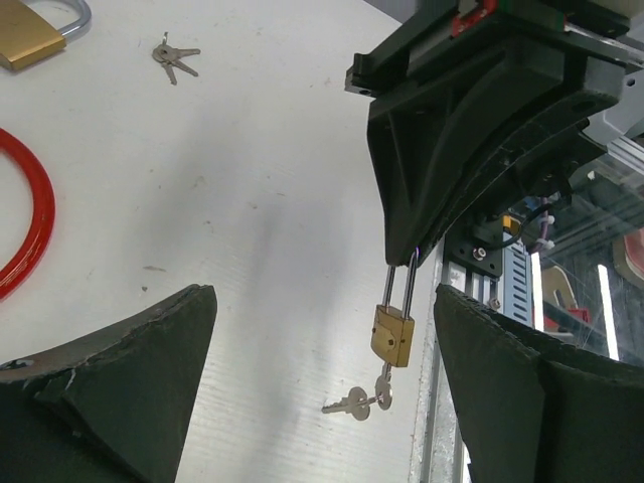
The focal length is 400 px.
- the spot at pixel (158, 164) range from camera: 12.8 inches
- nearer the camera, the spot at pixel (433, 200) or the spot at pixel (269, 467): the spot at pixel (433, 200)
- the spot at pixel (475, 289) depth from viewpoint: 16.0 inches
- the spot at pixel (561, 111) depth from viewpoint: 5.6 inches
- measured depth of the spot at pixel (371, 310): 13.5 inches
